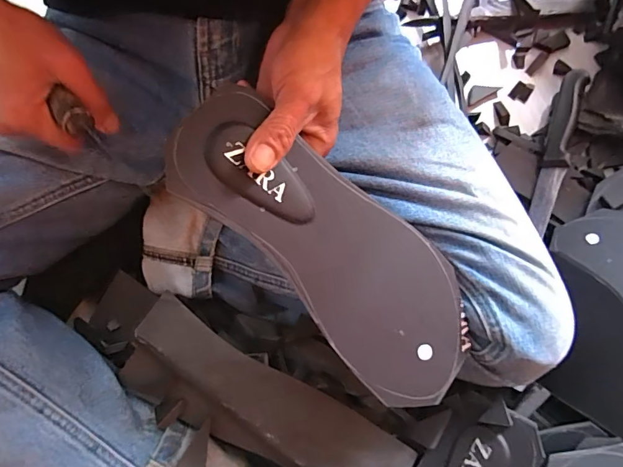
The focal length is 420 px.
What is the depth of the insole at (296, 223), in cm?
28.6
